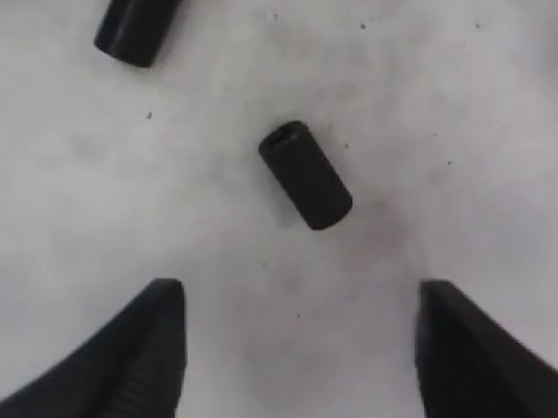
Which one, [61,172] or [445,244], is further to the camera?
[445,244]

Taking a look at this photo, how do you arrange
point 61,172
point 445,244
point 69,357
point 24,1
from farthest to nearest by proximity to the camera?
point 445,244, point 61,172, point 24,1, point 69,357

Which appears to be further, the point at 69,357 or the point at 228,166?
the point at 228,166

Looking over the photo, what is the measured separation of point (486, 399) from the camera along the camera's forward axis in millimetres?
85

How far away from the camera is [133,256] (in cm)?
20.5

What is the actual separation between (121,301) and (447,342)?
5.46 inches

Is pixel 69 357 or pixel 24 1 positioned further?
pixel 24 1

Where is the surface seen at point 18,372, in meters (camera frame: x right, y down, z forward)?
(-0.092, 0.057, 0.218)

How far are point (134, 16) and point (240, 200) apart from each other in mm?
70

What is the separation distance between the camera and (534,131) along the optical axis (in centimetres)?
20.3

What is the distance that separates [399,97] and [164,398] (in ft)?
0.415

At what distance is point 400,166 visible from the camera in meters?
0.202

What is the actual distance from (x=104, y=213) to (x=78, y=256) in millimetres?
18

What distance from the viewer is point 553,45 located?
19.1 centimetres

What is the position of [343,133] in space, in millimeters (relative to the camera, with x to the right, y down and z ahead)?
(22, -26, 196)

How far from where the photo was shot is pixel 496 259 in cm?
22.1

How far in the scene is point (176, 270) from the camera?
209 mm

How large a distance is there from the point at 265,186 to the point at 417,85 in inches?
2.43

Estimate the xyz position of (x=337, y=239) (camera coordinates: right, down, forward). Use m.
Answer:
(0.021, 0.011, 0.211)

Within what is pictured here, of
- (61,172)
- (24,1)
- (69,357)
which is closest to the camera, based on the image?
(69,357)

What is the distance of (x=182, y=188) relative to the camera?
0.198 m

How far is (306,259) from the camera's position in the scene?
21.2 centimetres

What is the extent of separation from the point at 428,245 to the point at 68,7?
0.145 metres
